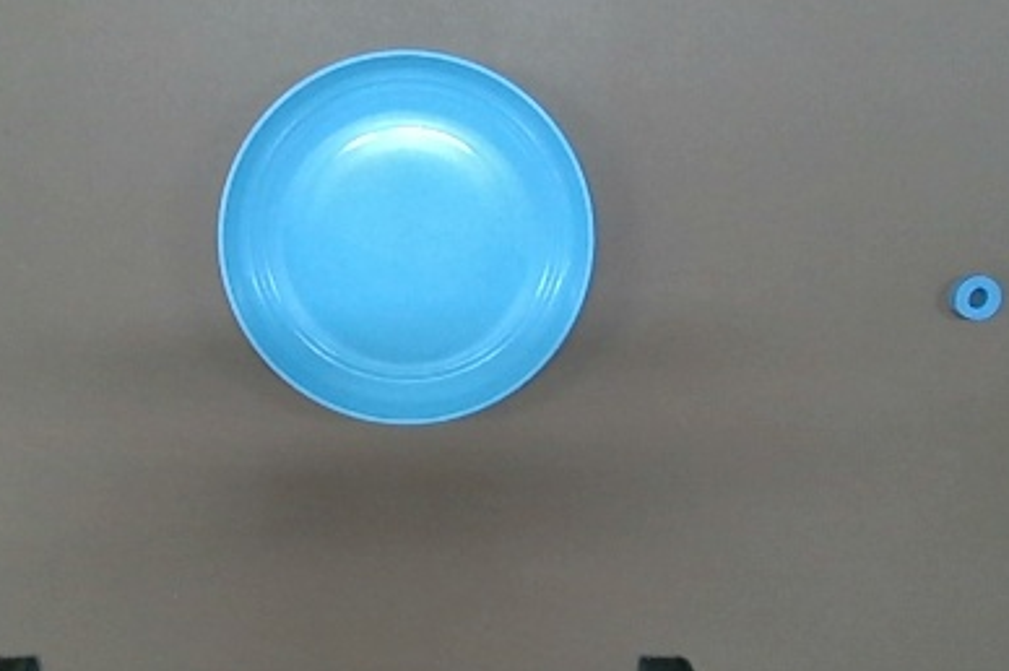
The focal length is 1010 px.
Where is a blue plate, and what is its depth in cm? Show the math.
Pixel: (406, 219)
Endpoints: (219, 236), (591, 236)
Apparent size = 591 - 219 = 372 px
True size ≈ 19.7 cm
Depth = focal length · true size / apparent size = 1010 · 19.7 / 372 = 53.5 cm
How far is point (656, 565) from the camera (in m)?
0.58
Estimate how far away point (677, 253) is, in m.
0.55
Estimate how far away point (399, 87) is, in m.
0.53
